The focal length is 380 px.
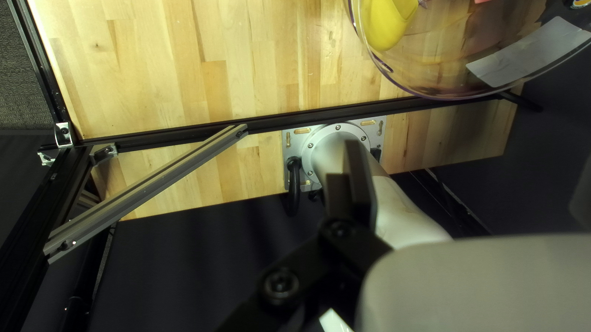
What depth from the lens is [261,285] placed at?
9.3cm

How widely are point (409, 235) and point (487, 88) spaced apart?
0.623 ft

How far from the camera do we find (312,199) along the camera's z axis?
755 millimetres

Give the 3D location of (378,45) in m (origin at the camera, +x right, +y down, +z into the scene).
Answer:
(0.096, -0.139, 0.435)

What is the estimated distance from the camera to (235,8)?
0.515 m

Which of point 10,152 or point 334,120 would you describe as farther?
point 10,152

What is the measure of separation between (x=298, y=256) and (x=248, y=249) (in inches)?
31.38

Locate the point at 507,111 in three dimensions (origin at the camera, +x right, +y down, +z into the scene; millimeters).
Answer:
(409, -106, 718)

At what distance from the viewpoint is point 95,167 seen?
583mm

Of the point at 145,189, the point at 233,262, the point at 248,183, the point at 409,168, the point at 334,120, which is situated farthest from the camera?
the point at 233,262

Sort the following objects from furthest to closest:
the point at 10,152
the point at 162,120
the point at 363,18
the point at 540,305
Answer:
the point at 10,152 > the point at 162,120 > the point at 363,18 > the point at 540,305

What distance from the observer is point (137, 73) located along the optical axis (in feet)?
1.733

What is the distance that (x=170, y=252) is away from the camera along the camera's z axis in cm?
87.7

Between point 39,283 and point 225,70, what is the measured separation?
344mm

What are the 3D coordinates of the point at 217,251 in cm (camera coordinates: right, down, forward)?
(-17.8, 19.4, 87.4)

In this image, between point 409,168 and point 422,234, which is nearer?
point 422,234

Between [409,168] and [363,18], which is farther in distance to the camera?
[409,168]

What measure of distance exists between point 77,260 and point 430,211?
80.3 cm

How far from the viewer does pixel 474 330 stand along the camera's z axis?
0.199 feet

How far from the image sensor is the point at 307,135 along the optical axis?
627mm

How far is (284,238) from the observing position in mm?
898

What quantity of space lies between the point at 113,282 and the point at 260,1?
0.644 meters

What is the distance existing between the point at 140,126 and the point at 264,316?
0.536m
